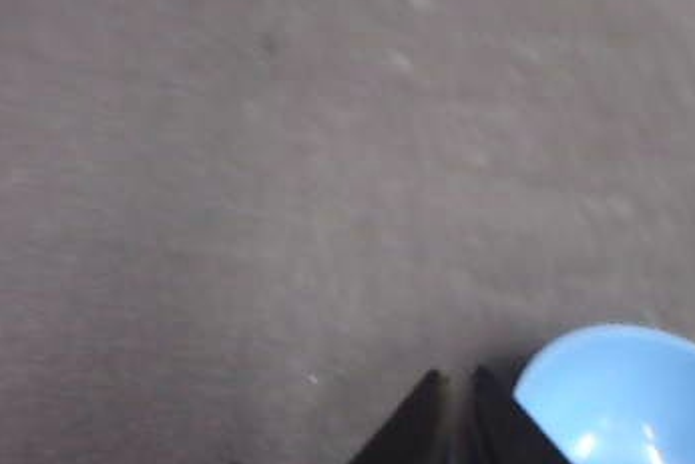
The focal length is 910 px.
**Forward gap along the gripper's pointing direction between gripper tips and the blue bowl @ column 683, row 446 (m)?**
0.200 meters.

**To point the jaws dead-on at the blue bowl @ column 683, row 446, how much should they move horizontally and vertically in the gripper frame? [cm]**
Right by 8.8 centimeters / down by 15.8 centimeters.

